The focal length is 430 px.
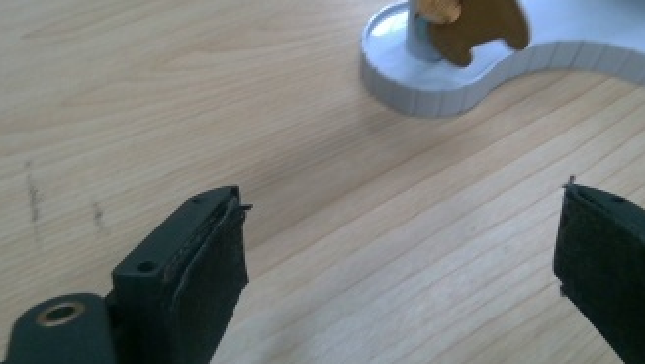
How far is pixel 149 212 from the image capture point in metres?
0.161

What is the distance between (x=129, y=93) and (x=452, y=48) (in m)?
0.137

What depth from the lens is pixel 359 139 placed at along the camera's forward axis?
0.172m

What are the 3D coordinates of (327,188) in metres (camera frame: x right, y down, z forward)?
(0.002, 0.003, 0.161)

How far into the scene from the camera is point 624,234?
0.073m

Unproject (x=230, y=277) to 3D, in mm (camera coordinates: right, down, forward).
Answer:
(-19, 20, 91)

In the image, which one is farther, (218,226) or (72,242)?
(72,242)

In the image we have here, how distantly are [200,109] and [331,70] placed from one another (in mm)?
59

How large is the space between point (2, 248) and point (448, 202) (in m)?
0.158

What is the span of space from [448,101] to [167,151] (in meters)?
0.113

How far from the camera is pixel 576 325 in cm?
12.8

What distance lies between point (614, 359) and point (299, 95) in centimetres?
14.8

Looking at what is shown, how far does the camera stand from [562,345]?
4.92 inches

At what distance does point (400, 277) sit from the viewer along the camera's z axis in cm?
14.1

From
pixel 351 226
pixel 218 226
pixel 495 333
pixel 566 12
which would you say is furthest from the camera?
pixel 566 12

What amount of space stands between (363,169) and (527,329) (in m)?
0.079

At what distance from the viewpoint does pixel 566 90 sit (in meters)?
0.178

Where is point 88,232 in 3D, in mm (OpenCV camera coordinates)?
(-83, 18, 159)

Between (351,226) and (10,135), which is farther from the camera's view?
(10,135)

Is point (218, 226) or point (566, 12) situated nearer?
point (218, 226)

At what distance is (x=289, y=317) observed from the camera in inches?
5.39

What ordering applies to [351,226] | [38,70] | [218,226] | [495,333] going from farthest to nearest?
[38,70]
[351,226]
[495,333]
[218,226]

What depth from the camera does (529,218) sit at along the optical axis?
0.486 feet
